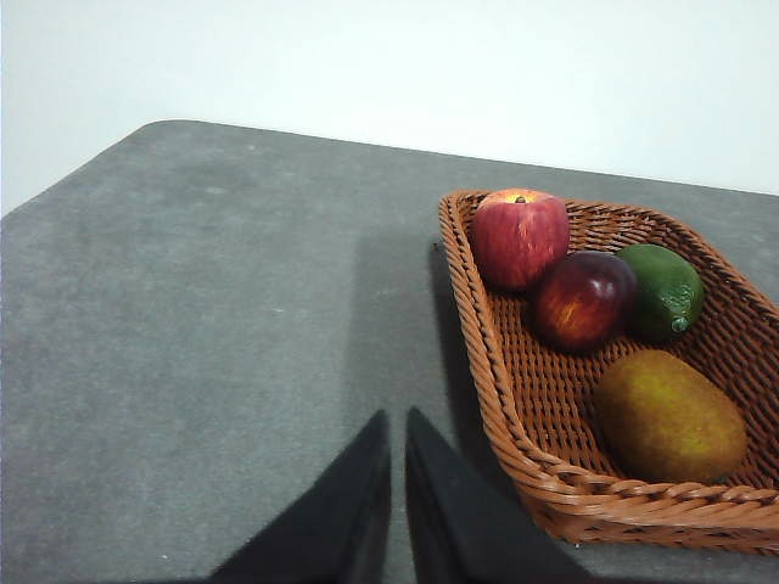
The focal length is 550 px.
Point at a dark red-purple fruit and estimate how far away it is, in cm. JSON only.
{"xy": [583, 301], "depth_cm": 32.3}
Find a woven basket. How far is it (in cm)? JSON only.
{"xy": [487, 353], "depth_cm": 25.5}
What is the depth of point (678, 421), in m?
0.246
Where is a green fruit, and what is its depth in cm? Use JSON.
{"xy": [661, 290], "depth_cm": 34.7}
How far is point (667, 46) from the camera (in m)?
0.651
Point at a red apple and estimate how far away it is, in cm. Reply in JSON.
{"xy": [520, 237], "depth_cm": 36.8}
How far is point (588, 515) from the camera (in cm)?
19.3
